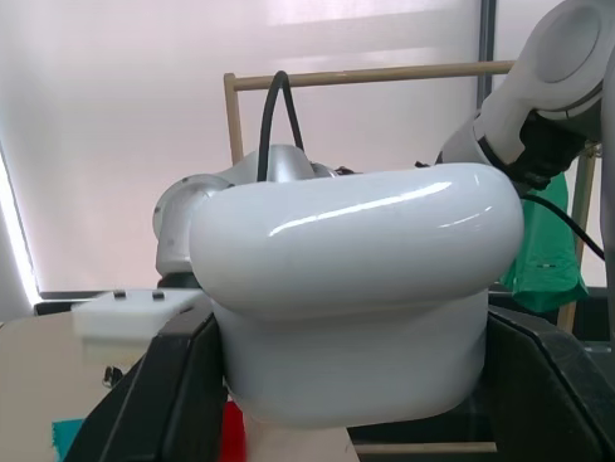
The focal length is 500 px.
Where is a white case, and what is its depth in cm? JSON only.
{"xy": [354, 298], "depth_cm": 7.7}
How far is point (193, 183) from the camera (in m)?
0.314
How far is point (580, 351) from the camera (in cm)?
7.3
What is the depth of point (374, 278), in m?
0.075
